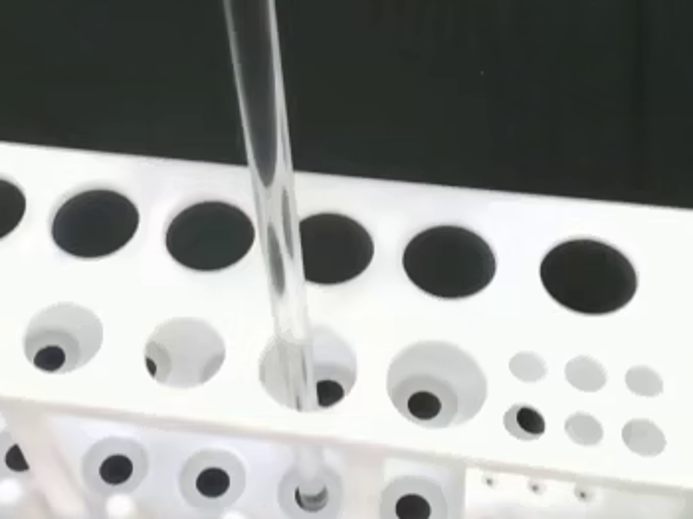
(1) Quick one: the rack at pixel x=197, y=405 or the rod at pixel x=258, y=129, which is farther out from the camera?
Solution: the rack
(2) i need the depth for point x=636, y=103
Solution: approx. 42.4 cm
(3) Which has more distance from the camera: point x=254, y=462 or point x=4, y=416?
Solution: point x=254, y=462
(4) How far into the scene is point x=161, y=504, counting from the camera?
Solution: approx. 33.7 cm
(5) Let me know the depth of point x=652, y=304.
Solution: approx. 27.8 cm
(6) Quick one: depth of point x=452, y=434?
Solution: approx. 26.0 cm
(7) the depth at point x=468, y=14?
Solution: approx. 44.4 cm
